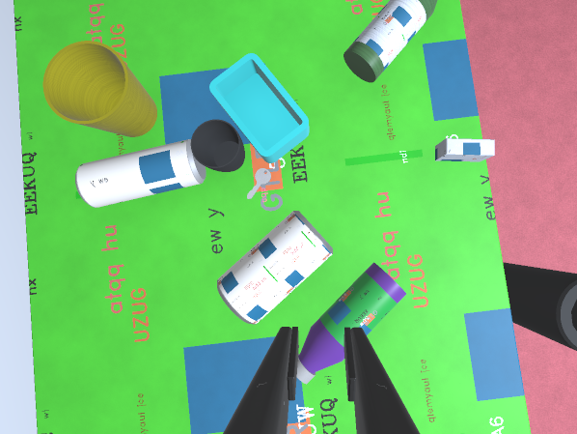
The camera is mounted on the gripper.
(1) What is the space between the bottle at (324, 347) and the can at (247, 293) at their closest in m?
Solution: 0.041
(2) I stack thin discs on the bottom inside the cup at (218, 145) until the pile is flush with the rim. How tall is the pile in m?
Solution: 0.063
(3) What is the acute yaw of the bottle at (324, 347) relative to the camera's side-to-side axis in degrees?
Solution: 45
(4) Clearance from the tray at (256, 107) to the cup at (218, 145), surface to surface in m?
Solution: 0.006
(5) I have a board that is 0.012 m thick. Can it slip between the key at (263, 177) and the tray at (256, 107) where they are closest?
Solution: no
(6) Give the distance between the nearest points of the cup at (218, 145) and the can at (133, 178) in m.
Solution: 0.006
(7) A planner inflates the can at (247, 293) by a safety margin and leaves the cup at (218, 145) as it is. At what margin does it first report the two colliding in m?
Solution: 0.081
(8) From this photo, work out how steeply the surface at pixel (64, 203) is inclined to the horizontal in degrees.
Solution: 0
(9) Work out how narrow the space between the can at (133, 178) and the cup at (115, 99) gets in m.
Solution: 0.024
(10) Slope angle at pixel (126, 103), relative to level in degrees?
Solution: 84
